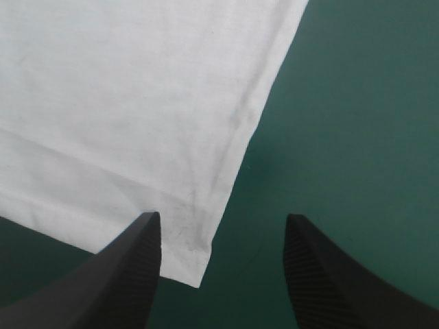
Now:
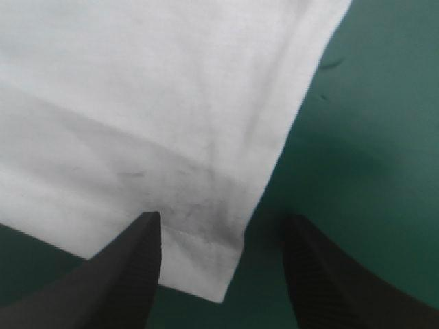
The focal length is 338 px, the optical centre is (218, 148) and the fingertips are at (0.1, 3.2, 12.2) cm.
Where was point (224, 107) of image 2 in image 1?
[201, 171]
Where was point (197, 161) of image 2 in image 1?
[185, 201]
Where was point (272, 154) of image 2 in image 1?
[226, 195]
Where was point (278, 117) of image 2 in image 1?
[228, 176]
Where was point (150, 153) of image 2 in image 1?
[160, 198]
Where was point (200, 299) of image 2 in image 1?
[186, 286]
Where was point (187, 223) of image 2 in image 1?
[178, 239]
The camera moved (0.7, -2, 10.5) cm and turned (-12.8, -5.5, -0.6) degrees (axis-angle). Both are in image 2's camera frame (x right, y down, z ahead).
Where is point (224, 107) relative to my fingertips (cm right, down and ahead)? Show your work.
In image 1: (201, 171)
Lens distortion: small, but the shift is too small to rely on once the turn is undone
Estimated depth ≈ 10.9 cm
Right of the camera = (x - centre x) * depth / focal length = (224 - 218) * 10.9 / 338 = 0.2 cm
Down from the camera = (y - centre y) * depth / focal length = (107 - 148) * 10.9 / 338 = -1.3 cm
From the fingertips = (right, down, depth) - fingertips = (0.2, -1.3, 10.9) - (0.1, 3.2, 12.2) = (0.1, -4.5, -1.3) cm
Would the fingertips close on that exact spot? no
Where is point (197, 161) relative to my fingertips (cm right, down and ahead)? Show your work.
In image 1: (185, 201)
Lens distortion: small
Without the rotation = (185, 201) rotated by (12.8, 5.5, 0.6) degrees = (218, 125)
Parallax in y = 125 - 161 = -36 px
Pixels from centre = 125 - 148 = -23 px
Depth = (focal length * move down - pixels from centre * move ahead) / parallax = (338 * (-2) - (-23) * 10.5) / (-36) = (-676 - (-241.5)) / (-36) = -434.5 / (-36) = 12.1 cm
Right of the camera = (x - centre x) * depth / focal length = (197 - 218) * 12.1 / 338 = -0.8 cm
Down from the camera = (y - centre y) * depth / focal length = (161 - 148) * 12.1 / 338 = 0.5 cm
From the fingertips = (right, down, depth) - fingertips = (-0.8, 0.5, 12.1) - (0.1, 3.2, 12.2) = (-0.9, -2.7, -0.1) cm
Would the fingertips close on that exact spot? no
